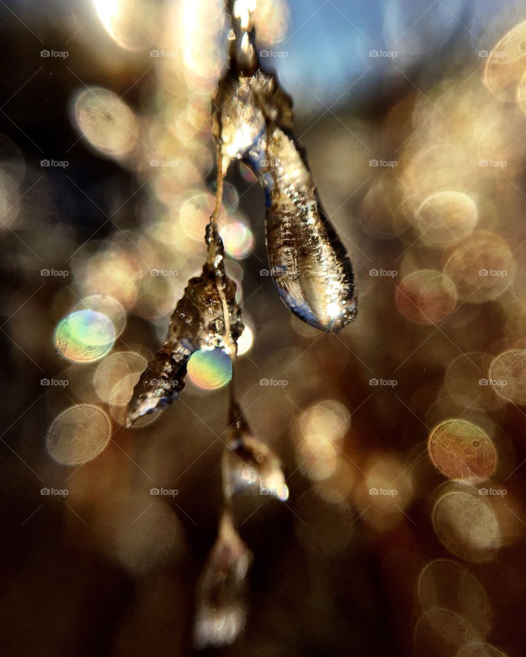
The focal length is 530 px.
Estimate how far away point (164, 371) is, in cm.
2.9
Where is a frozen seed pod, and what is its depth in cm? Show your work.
Pixel: (190, 332)
Edge pixels: (129, 425), (222, 243)
Size in the image = √((222 − 129)² + (425 − 243)²) = 204 px
True size ≈ 1.2 cm
Depth = focal length × true size / size in the image = 530 × 1.2 / 204 = 3.1 cm
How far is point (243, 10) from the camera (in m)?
0.029
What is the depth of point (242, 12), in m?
0.029
